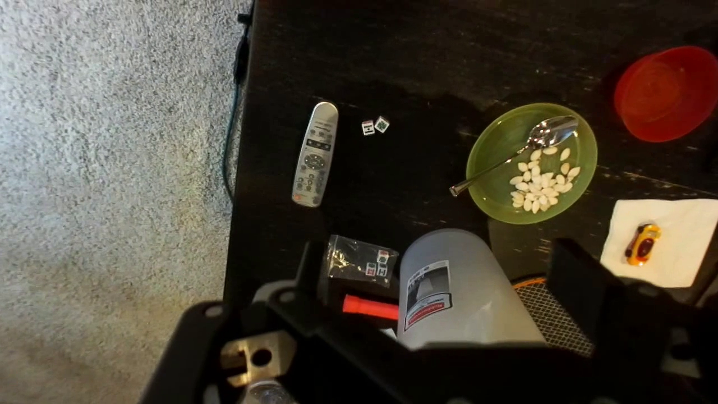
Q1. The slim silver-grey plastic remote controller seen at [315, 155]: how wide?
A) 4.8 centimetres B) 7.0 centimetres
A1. A

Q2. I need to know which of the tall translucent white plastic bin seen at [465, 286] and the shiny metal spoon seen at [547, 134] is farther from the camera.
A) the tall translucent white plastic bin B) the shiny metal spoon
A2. B

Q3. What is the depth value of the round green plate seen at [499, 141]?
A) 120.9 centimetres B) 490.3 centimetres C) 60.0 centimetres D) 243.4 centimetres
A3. C

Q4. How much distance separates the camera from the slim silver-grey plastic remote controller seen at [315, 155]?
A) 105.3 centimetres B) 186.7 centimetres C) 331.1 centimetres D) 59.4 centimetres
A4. D

